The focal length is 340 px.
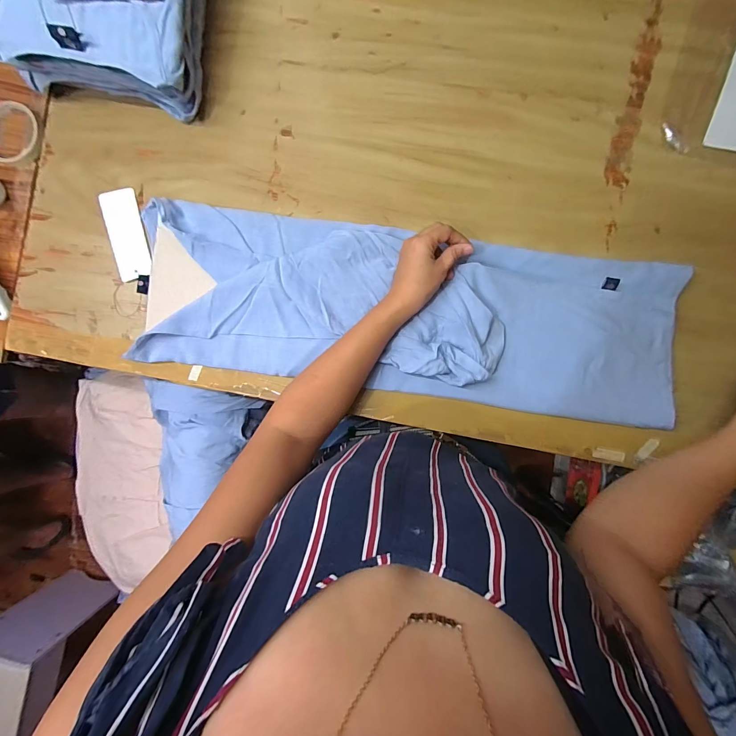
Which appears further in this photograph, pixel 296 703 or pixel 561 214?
pixel 561 214

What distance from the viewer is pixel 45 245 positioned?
460 millimetres

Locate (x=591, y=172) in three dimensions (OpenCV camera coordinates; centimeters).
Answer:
(27.8, -24.3, 41.7)

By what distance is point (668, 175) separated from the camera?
1.345 feet

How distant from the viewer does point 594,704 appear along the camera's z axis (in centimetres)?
16.5

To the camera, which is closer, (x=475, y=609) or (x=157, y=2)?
(x=475, y=609)

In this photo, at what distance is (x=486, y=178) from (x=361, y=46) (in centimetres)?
23.7

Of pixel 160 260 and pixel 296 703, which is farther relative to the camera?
pixel 160 260

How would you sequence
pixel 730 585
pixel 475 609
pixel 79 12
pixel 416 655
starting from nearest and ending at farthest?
pixel 416 655, pixel 475 609, pixel 79 12, pixel 730 585

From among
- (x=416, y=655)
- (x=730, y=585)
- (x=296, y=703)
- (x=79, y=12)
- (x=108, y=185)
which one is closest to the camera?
(x=296, y=703)

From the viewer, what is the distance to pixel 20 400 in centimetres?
81.0

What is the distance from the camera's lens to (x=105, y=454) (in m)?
0.812

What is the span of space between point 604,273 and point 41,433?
1841 millimetres

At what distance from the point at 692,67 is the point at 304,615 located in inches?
27.46

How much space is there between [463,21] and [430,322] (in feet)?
1.279

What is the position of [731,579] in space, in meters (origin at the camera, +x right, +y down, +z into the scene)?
(0.648, 0.378, 0.600)

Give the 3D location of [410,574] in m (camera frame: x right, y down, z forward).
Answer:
(0.026, 0.127, 0.206)

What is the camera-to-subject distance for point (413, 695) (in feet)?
0.522

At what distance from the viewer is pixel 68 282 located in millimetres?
458

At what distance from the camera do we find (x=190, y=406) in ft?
1.676

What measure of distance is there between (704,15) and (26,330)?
3.098ft

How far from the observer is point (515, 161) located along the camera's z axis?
16.57 inches

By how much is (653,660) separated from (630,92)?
57.8 cm
